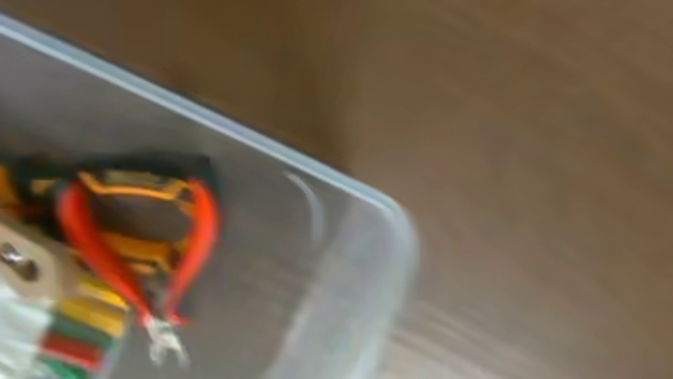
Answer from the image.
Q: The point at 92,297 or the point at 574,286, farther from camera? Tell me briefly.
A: Probably the point at 574,286.
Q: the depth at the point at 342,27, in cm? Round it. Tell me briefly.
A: 31 cm, roughly.
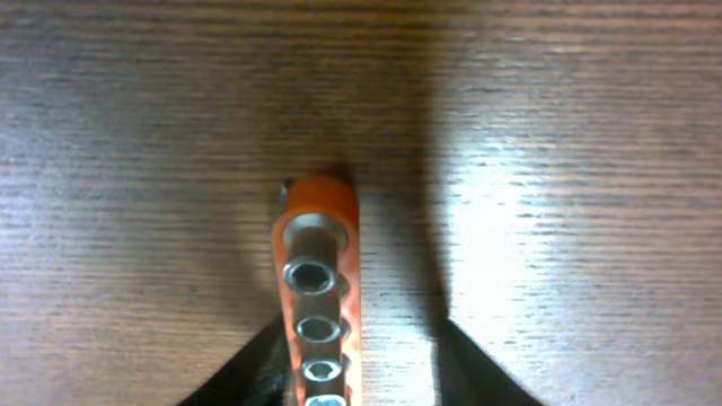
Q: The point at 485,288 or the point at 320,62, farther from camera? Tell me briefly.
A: Probably the point at 485,288.
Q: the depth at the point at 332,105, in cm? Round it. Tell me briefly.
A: 6 cm, roughly.
